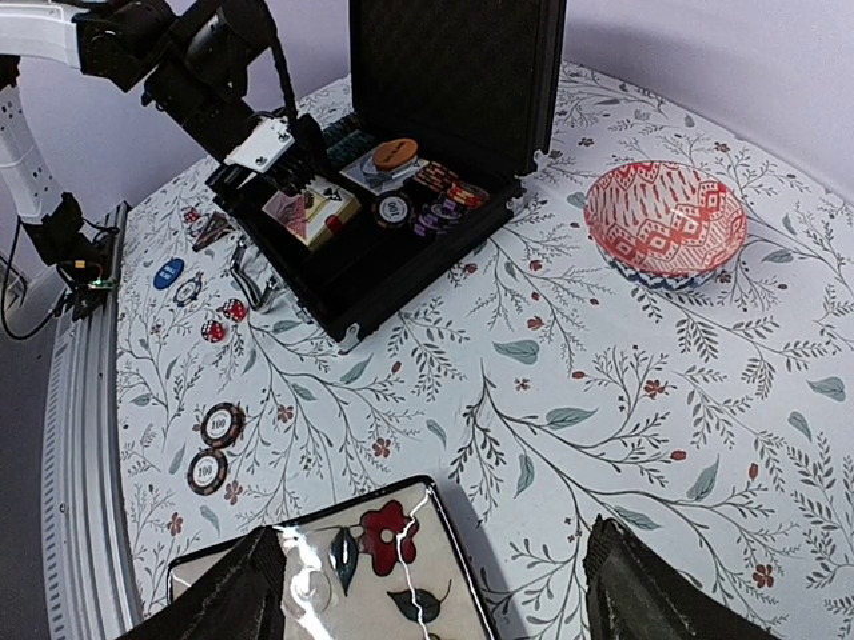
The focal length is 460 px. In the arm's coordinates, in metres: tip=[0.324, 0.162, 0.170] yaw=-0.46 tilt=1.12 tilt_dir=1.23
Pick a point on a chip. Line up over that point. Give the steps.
Chip: pixel (208, 467)
Spot straight below the gripper: (509, 589)
Offset right in the image ≈ -0.225 m
Offset up in the image ≈ 0.089 m
Image right, in the arm's axes = (cos(yaw), sin(yaw)) = (cos(-0.46), sin(-0.46)) = (0.896, -0.444)
Image up, in the arm's axes = (-sin(yaw), cos(yaw)) = (0.444, 0.896)
Move = offset right × image right + offset up × image up = -0.225 × (0.896, -0.444) + 0.089 × (0.444, 0.896) = (-0.162, 0.180) m
New position = tip + move = (0.324, 0.162) + (-0.162, 0.180) = (0.162, 0.342) m
Distance to move = √((-0.162)² + 0.180²) = 0.242 m
Lined up already (within 0.02 m)? 0.242 ≥ 0.02, so no
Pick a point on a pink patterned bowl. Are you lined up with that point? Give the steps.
Pink patterned bowl: pixel (665, 223)
Spot straight below the gripper: (509, 589)
Offset right in the image ≈ 0.155 m
Offset up in the image ≈ 0.239 m
Image right, in the arm's axes = (cos(yaw), sin(yaw)) = (cos(-0.46), sin(-0.46)) = (0.896, -0.444)
Image up, in the arm's axes = (-sin(yaw), cos(yaw)) = (0.444, 0.896)
Move = offset right × image right + offset up × image up = 0.155 × (0.896, -0.444) + 0.239 × (0.444, 0.896) = (0.245, 0.145) m
New position = tip + move = (0.324, 0.162) + (0.245, 0.145) = (0.569, 0.307) m
Distance to move = √(0.245² + 0.145²) = 0.285 m
Lined up (within 0.02 m)? 0.285 ≥ 0.02, so no
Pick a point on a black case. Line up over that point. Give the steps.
Black case: pixel (455, 76)
Spot straight below the gripper: (509, 589)
Offset right in the image ≈ 0.012 m, ignoring height (the point only appears left of the landing spot because of the viewpoint)
Offset up in the image ≈ 0.411 m
Image right, in the arm's axes = (cos(yaw), sin(yaw)) = (cos(-0.46), sin(-0.46)) = (0.896, -0.444)
Image up, in the arm's axes = (-sin(yaw), cos(yaw)) = (0.444, 0.896)
Move = offset right × image right + offset up × image up = 0.012 × (0.896, -0.444) + 0.411 × (0.444, 0.896) = (0.193, 0.363) m
New position = tip + move = (0.324, 0.162) + (0.193, 0.363) = (0.517, 0.525) m
Distance to move = √(0.193² + 0.363²) = 0.411 m
Lined up already (within 0.02 m)? 0.411 ≥ 0.02, so no
